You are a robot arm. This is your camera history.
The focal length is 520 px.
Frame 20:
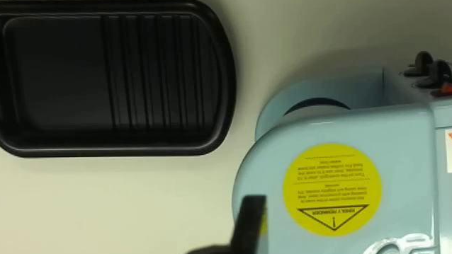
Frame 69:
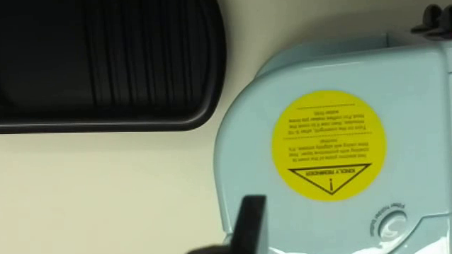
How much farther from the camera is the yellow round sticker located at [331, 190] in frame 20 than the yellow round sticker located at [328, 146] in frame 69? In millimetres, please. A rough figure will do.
48 mm.
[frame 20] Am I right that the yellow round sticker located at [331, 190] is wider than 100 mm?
No.
